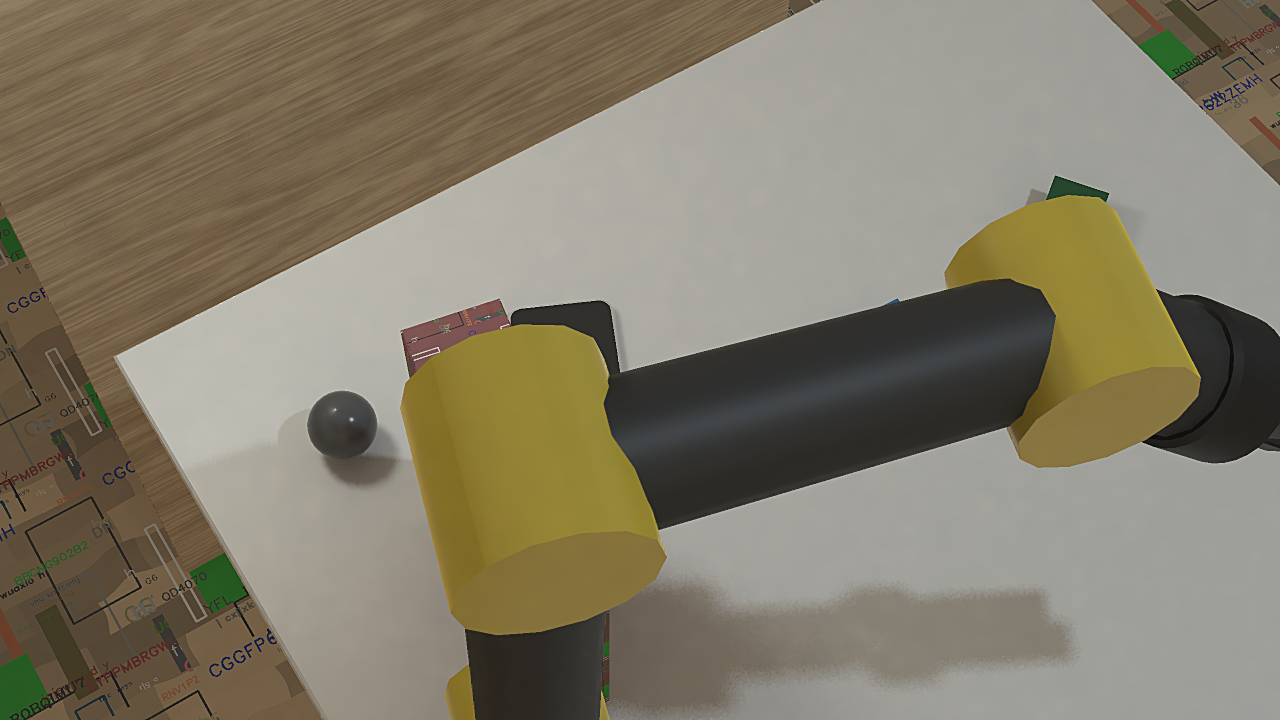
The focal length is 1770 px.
the spot at (842,694) minus the spot at (591,639) depth ... 0.36 meters
the ball seen at (342,425) minus the spot at (583,440) depth ... 0.51 meters
measured depth of the spot at (1078,187) ... 1.26 meters
d(the spot at (591,639), the ball seen at (342,425)) ... 0.44 meters
estimated 3D distance, the spot at (842,694) to the spot at (557,316) ... 0.32 meters
the spot at (342,432) depth value ... 1.13 meters
